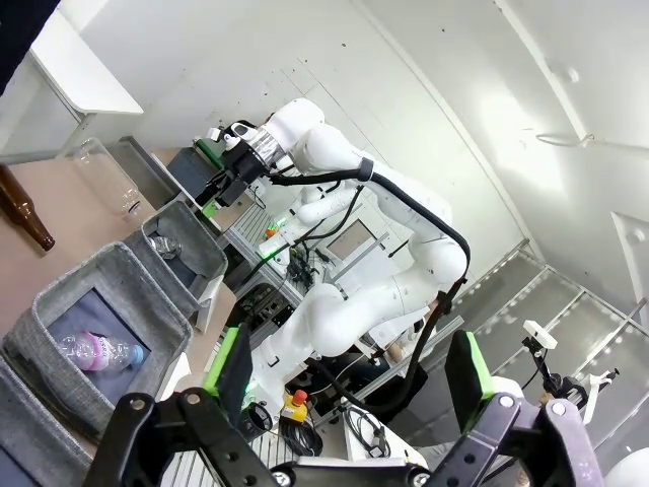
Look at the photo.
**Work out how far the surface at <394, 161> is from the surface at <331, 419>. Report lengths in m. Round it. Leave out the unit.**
2.6

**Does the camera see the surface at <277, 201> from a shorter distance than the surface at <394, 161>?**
yes

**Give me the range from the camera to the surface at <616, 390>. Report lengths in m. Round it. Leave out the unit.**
1.8

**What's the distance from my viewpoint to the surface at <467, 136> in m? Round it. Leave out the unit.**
3.3

